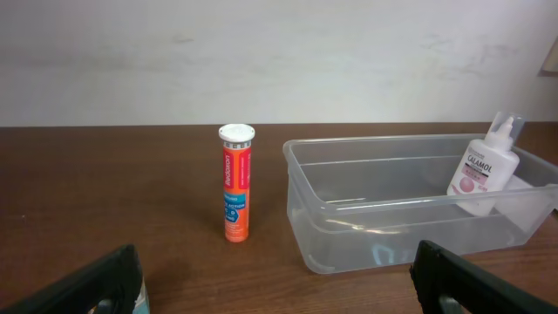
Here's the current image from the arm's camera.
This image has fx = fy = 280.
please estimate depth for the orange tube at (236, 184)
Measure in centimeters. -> About 29.1 centimeters.
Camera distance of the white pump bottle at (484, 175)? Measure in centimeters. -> About 37.4 centimeters.
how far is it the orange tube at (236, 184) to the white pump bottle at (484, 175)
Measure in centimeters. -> About 32.7 centimeters.
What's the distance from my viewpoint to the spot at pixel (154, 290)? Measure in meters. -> About 0.269 meters.
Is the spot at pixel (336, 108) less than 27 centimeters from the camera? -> No.
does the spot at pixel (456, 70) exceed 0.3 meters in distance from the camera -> Yes.
